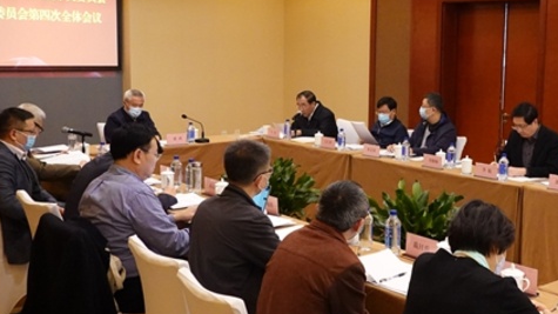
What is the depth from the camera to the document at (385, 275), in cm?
294.5
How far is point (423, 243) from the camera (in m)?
3.13
